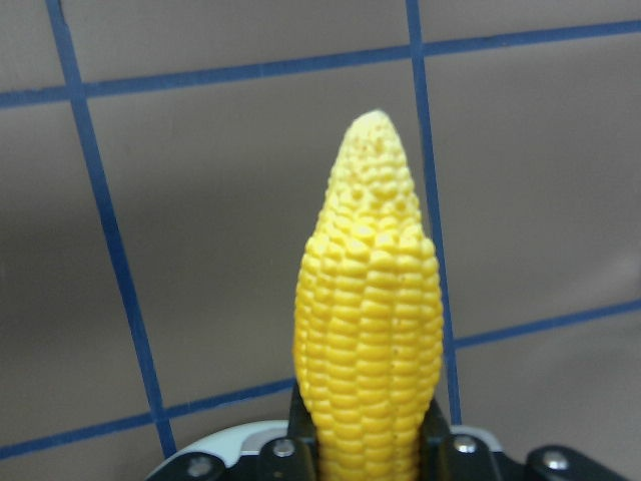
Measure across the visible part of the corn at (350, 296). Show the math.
True size ~ 3.9 cm
Opposite edges: (296, 296), (440, 296)
Size in the image = 440 - 296 = 144 px
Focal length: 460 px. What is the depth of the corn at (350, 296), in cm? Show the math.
Depth = focal length * true size / size in the image = 460 * 3.9 / 144 = 12.5 cm
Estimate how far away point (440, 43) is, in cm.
34.8
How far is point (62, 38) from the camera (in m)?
0.29
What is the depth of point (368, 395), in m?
0.12
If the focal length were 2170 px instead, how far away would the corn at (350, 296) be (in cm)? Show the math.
Depth = focal length * true size / size in the image = 2170 * 3.9 / 144 = 58.8 cm
